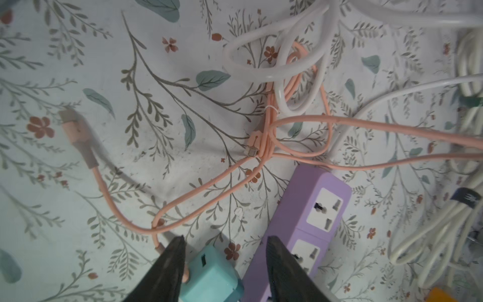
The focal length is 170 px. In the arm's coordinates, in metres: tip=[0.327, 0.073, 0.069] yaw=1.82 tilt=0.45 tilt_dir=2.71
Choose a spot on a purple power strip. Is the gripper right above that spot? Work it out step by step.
Purple power strip: at (314, 187)
Spot straight below the gripper: (210, 202)
Error right in the picture ≈ 0.085 m
Error up in the picture ≈ 0.014 m
Picture right, in the arm's axes = (cos(yaw), sin(yaw)) = (cos(1.82), sin(1.82)) = (-0.247, 0.969)
Picture up, in the arm's axes = (-sin(yaw), cos(yaw)) = (-0.969, -0.247)
Move = error right · picture right + error up · picture up = 0.085 · (-0.247, 0.969) + 0.014 · (-0.969, -0.247) = (-0.035, 0.079) m
New position = tip + move = (0.327, 0.073) + (-0.035, 0.079) = (0.292, 0.152) m
Distance to move = √((-0.035)² + 0.079²) = 0.086 m
Lined up (within 0.02 m)? 0.086 ≥ 0.02, so no
